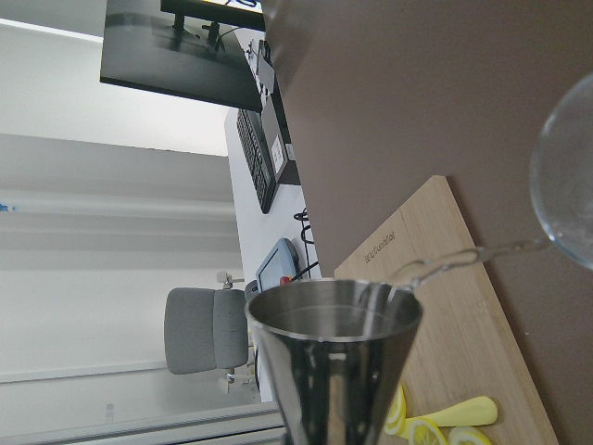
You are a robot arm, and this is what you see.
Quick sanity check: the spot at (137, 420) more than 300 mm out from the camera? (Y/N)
Y.
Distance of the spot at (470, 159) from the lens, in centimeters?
42.4 cm.
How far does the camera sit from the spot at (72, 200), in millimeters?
2285 mm.
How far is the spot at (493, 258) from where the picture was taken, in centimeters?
39.4 cm.
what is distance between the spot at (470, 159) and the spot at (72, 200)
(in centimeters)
230.6 cm.
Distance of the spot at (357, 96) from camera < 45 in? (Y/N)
Y.
